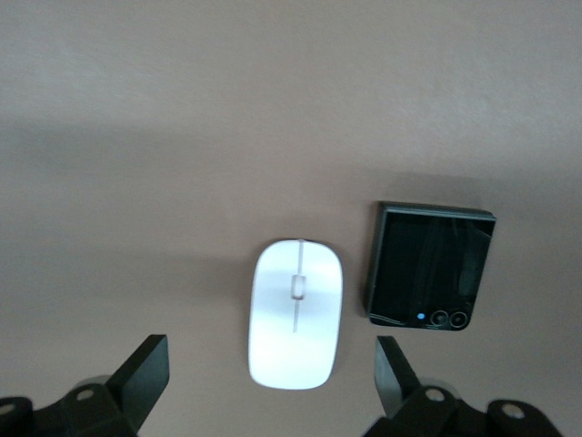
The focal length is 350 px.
For alignment with the white oval mouse, how should the TCP move across and up or down in its own frame? No need to be exact.
Answer: right: 1 cm, up: 1 cm
What's the forward offset of the white oval mouse from the fingertips along the tool axis? No need to be exact.
Answer: 6 cm
